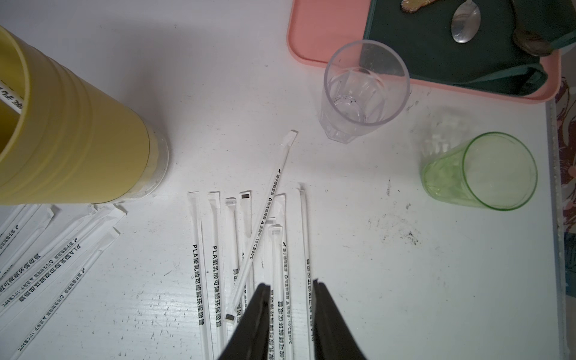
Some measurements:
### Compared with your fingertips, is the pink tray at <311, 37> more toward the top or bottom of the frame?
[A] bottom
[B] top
[B]

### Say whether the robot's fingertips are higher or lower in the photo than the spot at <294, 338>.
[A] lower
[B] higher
[B]

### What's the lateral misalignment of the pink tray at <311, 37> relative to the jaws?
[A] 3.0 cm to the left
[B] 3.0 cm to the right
[B]

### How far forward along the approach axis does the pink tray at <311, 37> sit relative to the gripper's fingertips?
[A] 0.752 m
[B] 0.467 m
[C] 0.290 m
[C]

